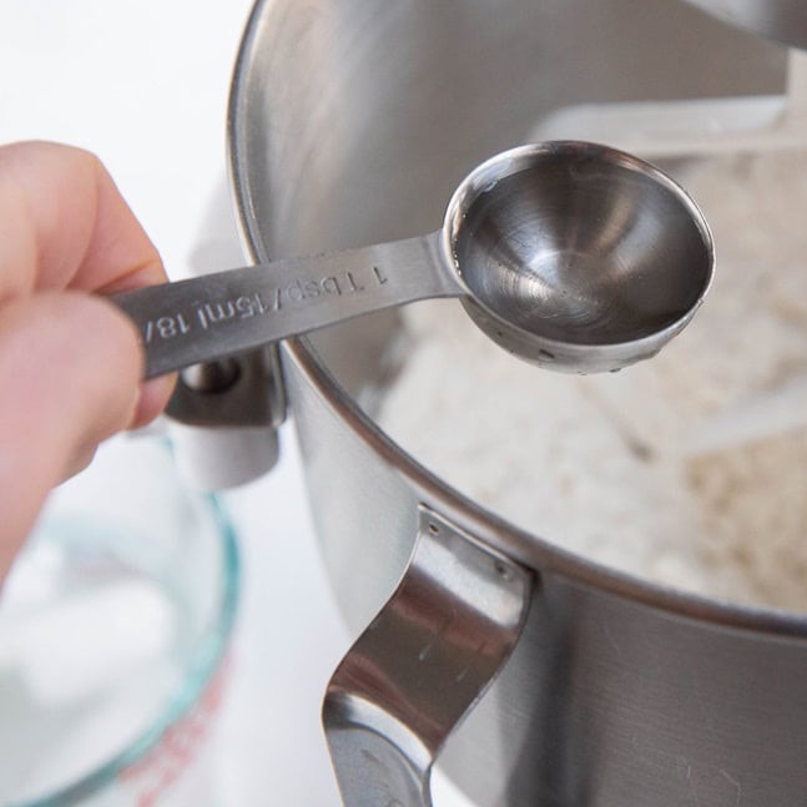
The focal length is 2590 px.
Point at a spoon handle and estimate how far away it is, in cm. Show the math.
Position in the image: (282, 298)
Edge pixels: (137, 332), (447, 263)
Span in pixels = sqrt((447 - 137)^2 + (332 - 263)^2) = 318 px
Actual span ≈ 4.7 cm
Distance = focal length * actual span / span in pixels = 2590 * 4.7 / 318 = 38.3 cm
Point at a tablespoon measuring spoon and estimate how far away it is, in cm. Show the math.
Position in the image: (493, 253)
Edge pixels: (125, 312), (709, 236)
Span in pixels = sqrt((709 - 125)^2 + (312 - 236)^2) = 589 px
Actual span ≈ 9.8 cm
Distance = focal length * actual span / span in pixels = 2590 * 9.8 / 589 = 43.1 cm
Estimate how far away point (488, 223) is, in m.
0.43
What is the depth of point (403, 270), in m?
0.40
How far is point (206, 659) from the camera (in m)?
0.49
